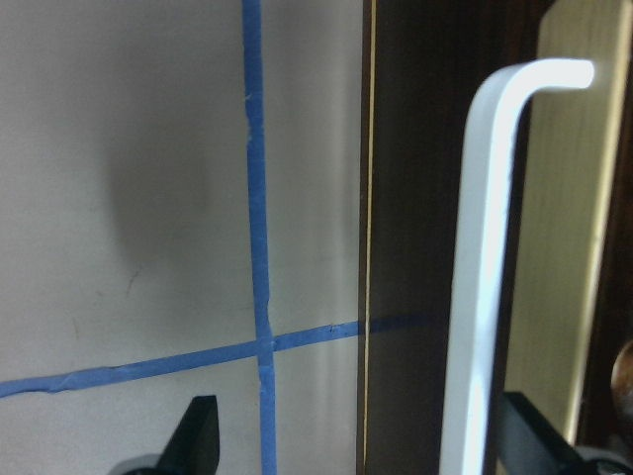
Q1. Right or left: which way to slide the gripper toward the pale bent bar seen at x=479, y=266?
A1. right

